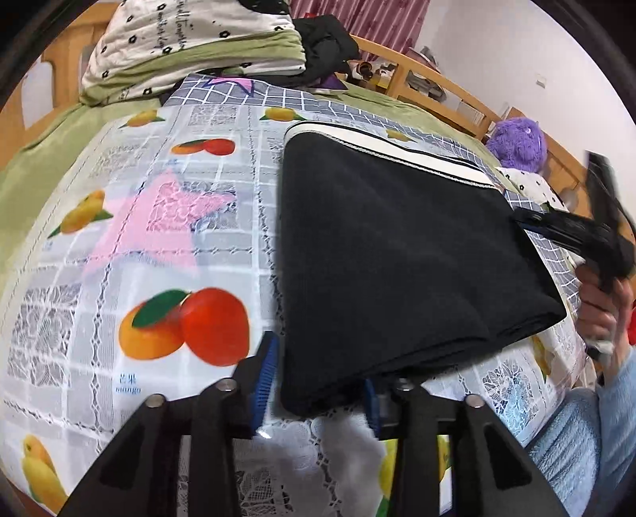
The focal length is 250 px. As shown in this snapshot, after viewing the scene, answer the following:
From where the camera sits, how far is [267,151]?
278mm

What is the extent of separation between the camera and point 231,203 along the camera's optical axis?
0.20 meters

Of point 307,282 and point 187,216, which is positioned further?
point 187,216

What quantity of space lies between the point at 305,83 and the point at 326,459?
735 millimetres

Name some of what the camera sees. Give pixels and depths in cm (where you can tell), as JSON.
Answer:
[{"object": "purple plush toy", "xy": [516, 143]}, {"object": "fruit-print sheet", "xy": [158, 238], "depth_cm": 16.0}, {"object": "black pants", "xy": [397, 259], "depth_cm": 14.9}]

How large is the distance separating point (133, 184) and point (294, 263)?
7.85 inches

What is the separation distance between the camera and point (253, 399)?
0.07 m

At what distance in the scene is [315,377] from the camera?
0.11m

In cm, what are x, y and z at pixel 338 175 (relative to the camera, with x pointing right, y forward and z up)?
(2.0, 19.0, 8.3)

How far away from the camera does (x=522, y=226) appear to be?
217 mm

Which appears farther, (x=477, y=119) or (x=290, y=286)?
(x=477, y=119)

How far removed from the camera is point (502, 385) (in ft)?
0.52

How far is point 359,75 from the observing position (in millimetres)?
1384

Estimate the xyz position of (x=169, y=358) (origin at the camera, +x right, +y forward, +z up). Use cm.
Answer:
(-8.1, 11.4, -4.6)

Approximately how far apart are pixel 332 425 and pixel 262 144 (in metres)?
0.32

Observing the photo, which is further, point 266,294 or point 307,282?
point 266,294

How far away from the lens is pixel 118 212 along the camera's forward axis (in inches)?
6.43

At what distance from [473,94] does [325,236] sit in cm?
213.3
